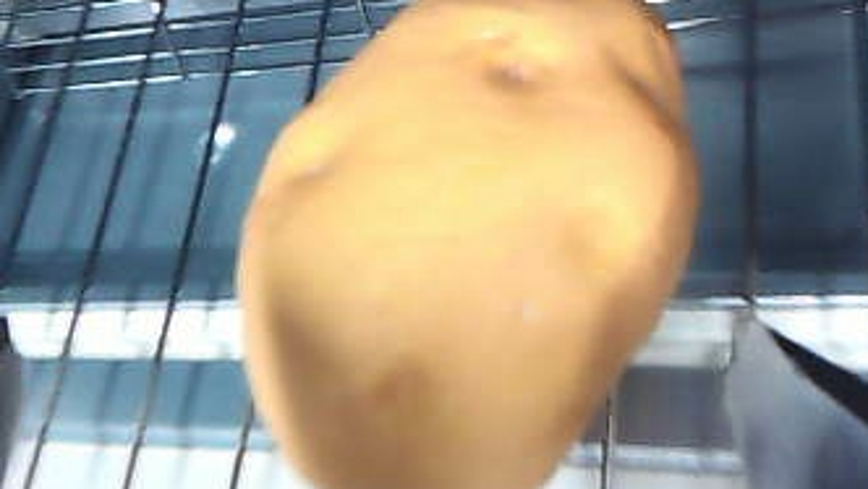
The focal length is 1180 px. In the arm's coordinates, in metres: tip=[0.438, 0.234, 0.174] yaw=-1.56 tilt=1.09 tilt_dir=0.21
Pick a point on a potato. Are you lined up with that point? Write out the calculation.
Potato: at (466, 241)
Spot straight below the gripper: (431, 419)
Offset right in the picture ≈ 0.008 m
Offset up in the picture ≈ 0.020 m
Picture right, in the arm's axes = (cos(yaw), sin(yaw)) = (cos(-1.56), sin(-1.56)) = (0.011, -1.000)
Picture up, in the arm's axes = (-sin(yaw), cos(yaw)) = (1.000, 0.011)
Move = offset right · picture right + offset up · picture up = 0.008 · (0.011, -1.000) + 0.020 · (1.000, 0.011) = (0.020, -0.008) m
Goal = tip + move = (0.438, 0.234) + (0.020, -0.008) = (0.458, 0.226) m
Distance to move = √(0.020² + (-0.008)²) = 0.022 m
Lined up (within 0.02 m)? 0.022 ≥ 0.02, so no
